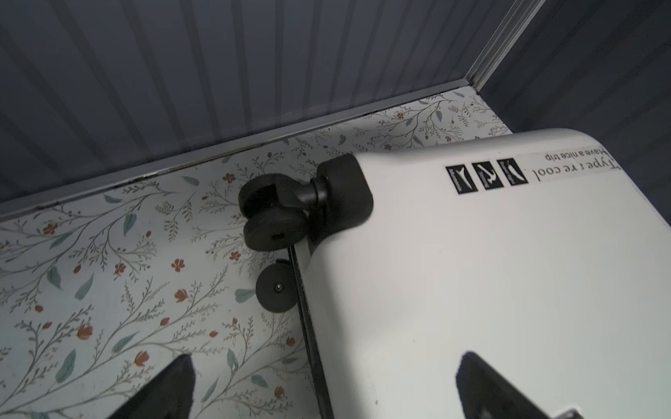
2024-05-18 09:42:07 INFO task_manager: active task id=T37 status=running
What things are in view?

A white case-like object with a black double wheel and a round black foot, a floral-patterned surface, a grey ribbed panel, and dark blurry gripper tips at the bottom edge.

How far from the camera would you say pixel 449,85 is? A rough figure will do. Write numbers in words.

Sixty-eight centimetres.

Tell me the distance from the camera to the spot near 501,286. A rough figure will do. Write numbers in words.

Twenty centimetres.

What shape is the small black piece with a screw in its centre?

It is a round, flat disc.

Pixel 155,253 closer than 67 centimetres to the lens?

Yes.

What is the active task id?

T37

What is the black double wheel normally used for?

It lets the thing it's attached to roll along the floor.

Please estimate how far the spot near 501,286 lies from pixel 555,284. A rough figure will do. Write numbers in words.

Five centimetres.

